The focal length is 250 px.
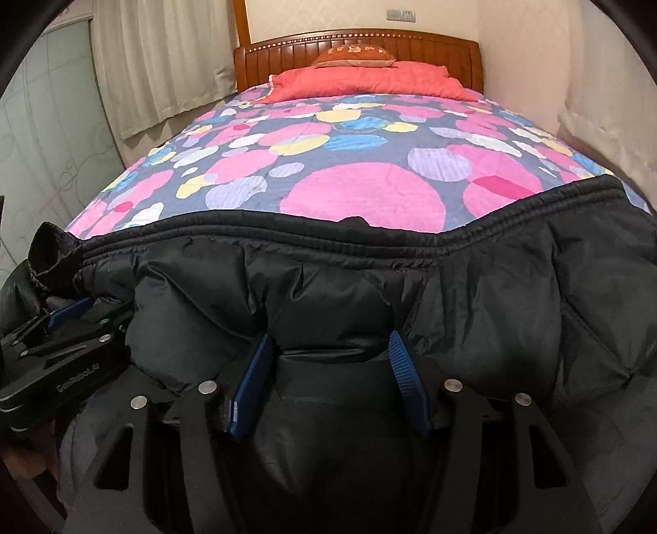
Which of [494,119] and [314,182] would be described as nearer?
[314,182]

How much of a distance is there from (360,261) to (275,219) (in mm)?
55

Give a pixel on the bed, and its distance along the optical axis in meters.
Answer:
(361, 197), 0.226 meters

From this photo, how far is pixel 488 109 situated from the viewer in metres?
0.618

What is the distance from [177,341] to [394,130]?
1.407 ft

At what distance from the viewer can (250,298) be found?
0.127 m

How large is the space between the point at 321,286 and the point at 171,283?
0.306 feet

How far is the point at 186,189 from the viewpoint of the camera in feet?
0.976

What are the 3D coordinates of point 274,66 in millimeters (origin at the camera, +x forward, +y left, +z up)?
(1019, 333, 1192)

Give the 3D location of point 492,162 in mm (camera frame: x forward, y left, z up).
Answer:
(269, -221, 157)

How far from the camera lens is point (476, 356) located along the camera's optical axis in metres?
0.106

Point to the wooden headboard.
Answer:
(291, 56)

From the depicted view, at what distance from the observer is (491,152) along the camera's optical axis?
0.972 ft

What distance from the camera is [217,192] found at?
0.272 m

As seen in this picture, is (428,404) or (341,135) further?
(341,135)

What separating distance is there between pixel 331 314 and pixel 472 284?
0.082 metres

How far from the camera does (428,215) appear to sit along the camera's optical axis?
20.0 centimetres

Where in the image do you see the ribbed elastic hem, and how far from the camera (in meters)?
[329,240], 0.139 meters

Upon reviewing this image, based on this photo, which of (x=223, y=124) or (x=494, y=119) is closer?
(x=494, y=119)

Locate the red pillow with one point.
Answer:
(370, 82)

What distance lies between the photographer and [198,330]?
4.95 inches
